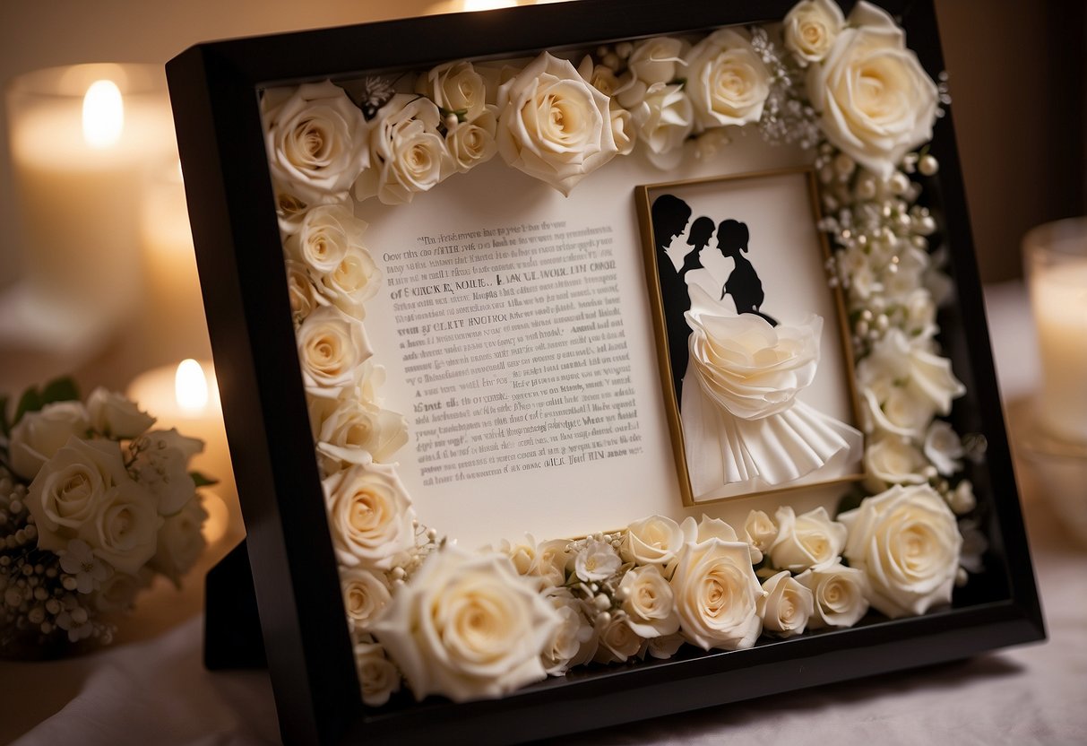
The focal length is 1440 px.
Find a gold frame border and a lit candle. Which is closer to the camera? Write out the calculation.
Gold frame border: pixel (663, 332), depth ~ 55.1 cm
Lit candle: pixel (86, 179), depth ~ 67.6 cm
Depths: 55.1 < 67.6
Answer: gold frame border
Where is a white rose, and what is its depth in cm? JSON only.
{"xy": [466, 628], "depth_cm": 48.3}
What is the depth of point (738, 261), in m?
0.567
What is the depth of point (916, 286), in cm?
58.5
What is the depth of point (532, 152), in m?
0.524
